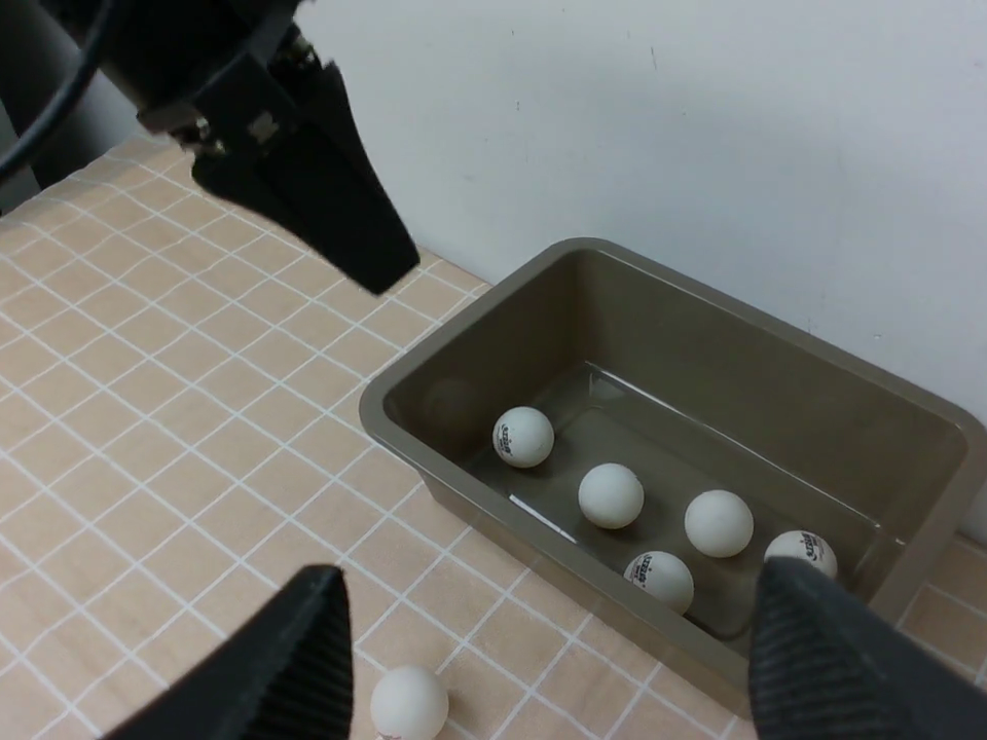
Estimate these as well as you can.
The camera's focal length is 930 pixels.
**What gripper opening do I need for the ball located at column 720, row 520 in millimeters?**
~39 mm

